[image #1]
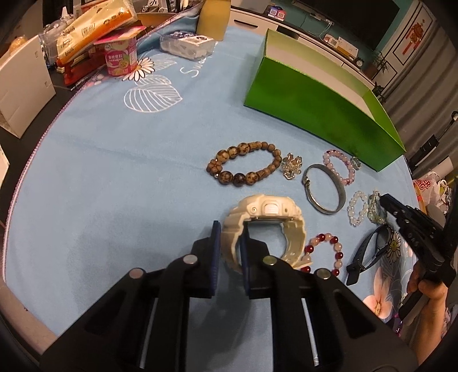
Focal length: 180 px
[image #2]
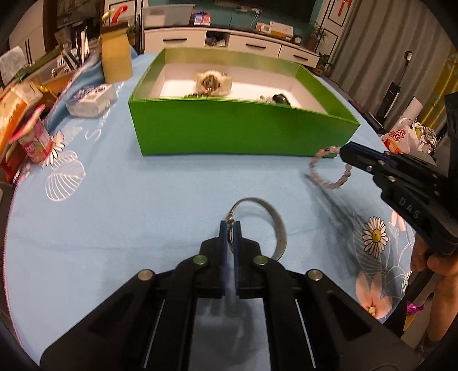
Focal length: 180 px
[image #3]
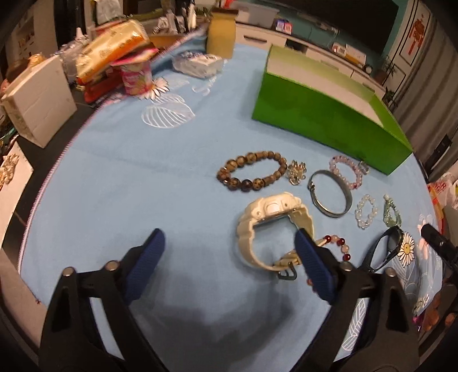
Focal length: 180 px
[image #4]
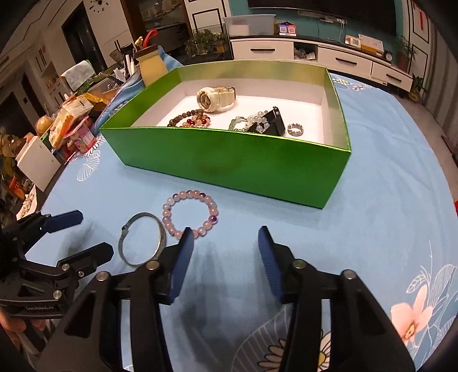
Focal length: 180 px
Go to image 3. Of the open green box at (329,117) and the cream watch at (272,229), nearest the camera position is the cream watch.
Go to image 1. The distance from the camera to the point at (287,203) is 110 mm.
